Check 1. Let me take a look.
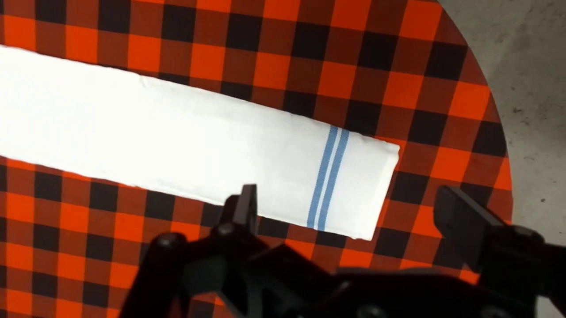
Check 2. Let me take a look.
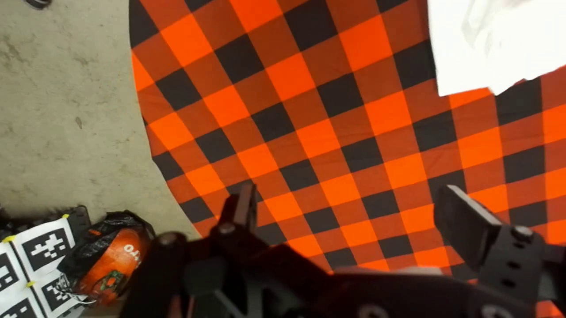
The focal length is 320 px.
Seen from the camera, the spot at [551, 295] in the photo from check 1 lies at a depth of five inches.
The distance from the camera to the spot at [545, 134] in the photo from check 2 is fourteen inches.
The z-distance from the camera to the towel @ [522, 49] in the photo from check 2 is twelve inches.
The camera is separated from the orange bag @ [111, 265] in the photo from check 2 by fifty-six inches.
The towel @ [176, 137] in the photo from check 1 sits seventeen inches from the camera.
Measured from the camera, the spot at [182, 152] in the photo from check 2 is seventeen inches away.
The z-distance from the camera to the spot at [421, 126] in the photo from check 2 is fourteen inches.
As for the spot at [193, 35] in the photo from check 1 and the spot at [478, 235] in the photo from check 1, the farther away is the spot at [193, 35] in the photo from check 1.
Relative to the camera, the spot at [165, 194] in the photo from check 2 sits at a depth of sixty inches.
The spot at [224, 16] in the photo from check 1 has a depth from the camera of fifteen inches.
